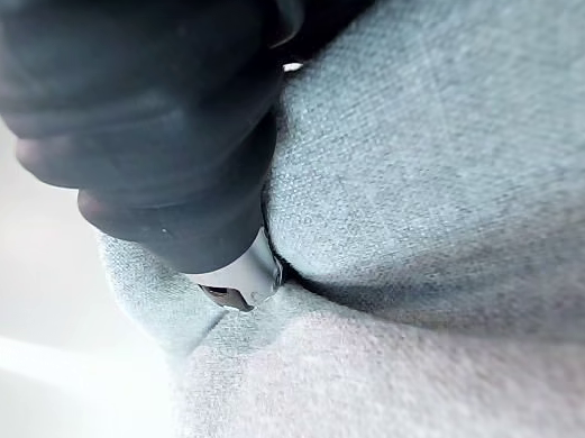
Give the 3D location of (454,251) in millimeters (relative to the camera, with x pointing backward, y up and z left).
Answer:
(-71, -7, -33)

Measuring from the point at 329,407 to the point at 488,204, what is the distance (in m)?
0.052

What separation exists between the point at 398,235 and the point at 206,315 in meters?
0.062

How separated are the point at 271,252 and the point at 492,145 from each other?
0.053 metres

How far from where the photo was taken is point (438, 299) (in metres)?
0.076

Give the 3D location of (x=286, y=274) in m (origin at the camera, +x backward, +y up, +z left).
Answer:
(-0.097, -0.016, 0.002)

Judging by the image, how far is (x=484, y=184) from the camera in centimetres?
6.4

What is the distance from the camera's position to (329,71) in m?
0.066

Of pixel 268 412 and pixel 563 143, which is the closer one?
pixel 563 143

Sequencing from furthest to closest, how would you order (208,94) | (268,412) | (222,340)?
1. (222,340)
2. (268,412)
3. (208,94)

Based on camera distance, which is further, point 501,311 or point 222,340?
point 222,340

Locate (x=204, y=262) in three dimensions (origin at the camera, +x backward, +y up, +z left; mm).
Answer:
(-74, -10, 20)

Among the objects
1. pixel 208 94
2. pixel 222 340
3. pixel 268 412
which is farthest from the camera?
pixel 222 340

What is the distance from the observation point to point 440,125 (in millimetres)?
63

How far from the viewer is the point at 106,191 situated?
61mm

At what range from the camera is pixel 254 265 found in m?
0.087

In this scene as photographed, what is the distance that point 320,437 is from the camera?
70 millimetres

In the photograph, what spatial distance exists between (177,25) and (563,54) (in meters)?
0.056

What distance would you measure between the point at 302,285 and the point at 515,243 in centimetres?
5.0

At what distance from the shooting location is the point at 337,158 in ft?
0.229

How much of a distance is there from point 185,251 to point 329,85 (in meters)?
0.044

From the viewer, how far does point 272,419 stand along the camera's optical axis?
0.078 metres

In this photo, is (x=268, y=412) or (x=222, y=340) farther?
(x=222, y=340)
